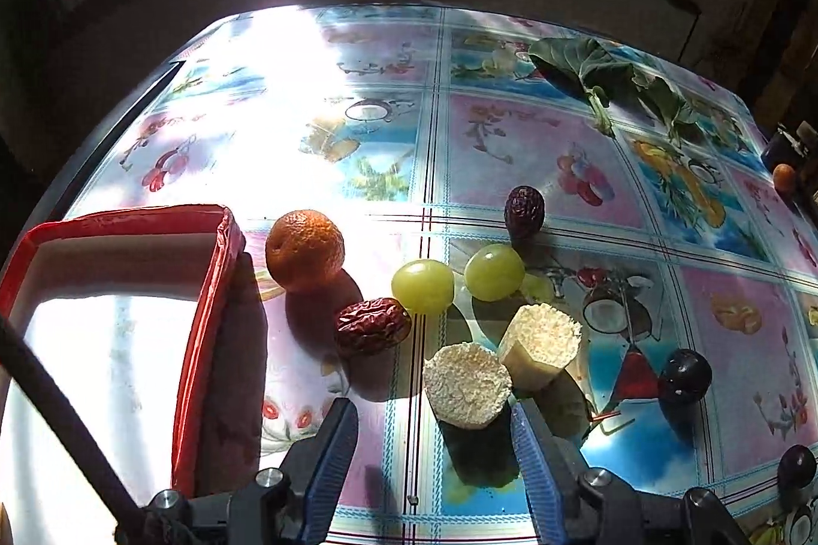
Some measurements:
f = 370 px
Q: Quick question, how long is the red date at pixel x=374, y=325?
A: Approximately 30mm.
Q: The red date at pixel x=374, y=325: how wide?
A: Approximately 21mm.
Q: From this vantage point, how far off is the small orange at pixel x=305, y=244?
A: Approximately 140mm.
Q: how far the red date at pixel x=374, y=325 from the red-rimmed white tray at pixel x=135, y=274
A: Approximately 147mm.
